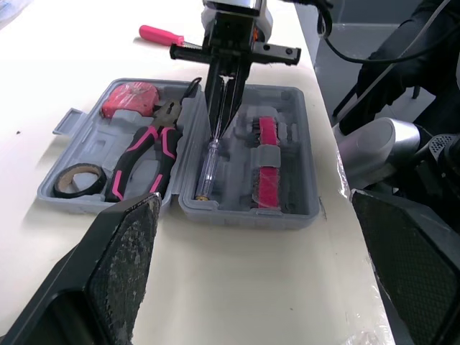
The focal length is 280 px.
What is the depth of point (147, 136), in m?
0.276
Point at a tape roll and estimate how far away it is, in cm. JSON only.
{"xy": [65, 179], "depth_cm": 25.5}
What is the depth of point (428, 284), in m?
0.064
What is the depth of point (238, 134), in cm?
29.7
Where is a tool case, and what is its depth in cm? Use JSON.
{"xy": [101, 139], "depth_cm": 29.8}
